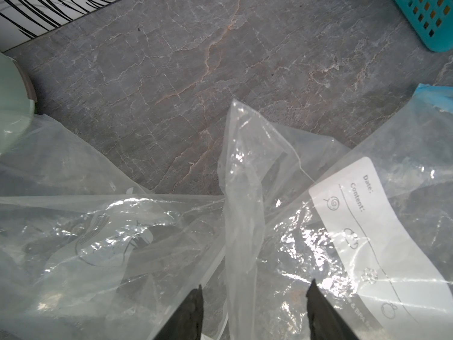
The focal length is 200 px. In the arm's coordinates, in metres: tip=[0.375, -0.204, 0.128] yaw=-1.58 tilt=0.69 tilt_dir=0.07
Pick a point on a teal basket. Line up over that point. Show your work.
Teal basket: pixel (447, 23)
Going straight down, the gripper lands at: (261, 260)
Offset right in the image ≈ 0.187 m
Offset up in the image ≈ 0.215 m
Image right, in the arm's axes = (cos(yaw), sin(yaw)) = (cos(-1.58), sin(-1.58)) = (-0.009, -1.000)
Image up, in the arm's axes = (-sin(yaw), cos(yaw)) = (1.000, -0.009)
Move = offset right · image right + offset up · image up = 0.187 · (-0.009, -1.000) + 0.215 · (1.000, -0.009) = (0.213, -0.189) m
Goal = tip + move = (0.375, -0.204) + (0.213, -0.189) = (0.588, -0.393) m
Distance to move = √(0.213² + (-0.189)²) = 0.285 m
Lined up already (within 0.02 m)? 0.285 ≥ 0.02, so no
